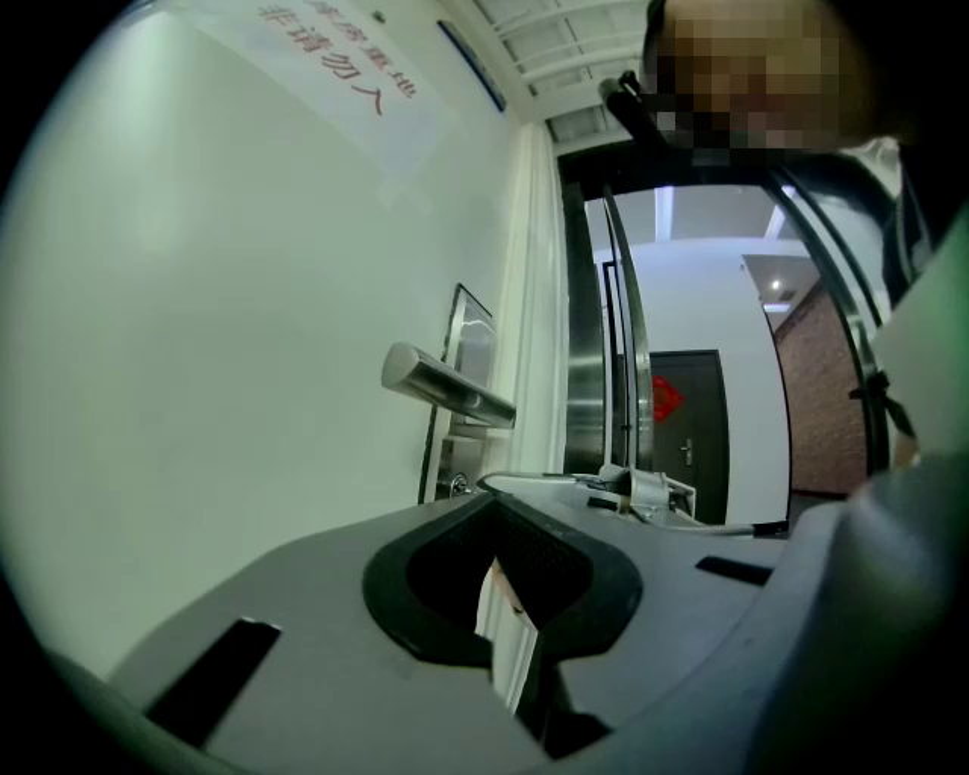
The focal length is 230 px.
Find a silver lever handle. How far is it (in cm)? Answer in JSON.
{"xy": [415, 376], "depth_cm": 9.3}
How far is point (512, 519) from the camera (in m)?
0.090
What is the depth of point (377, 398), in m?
0.149
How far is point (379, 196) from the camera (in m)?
0.139
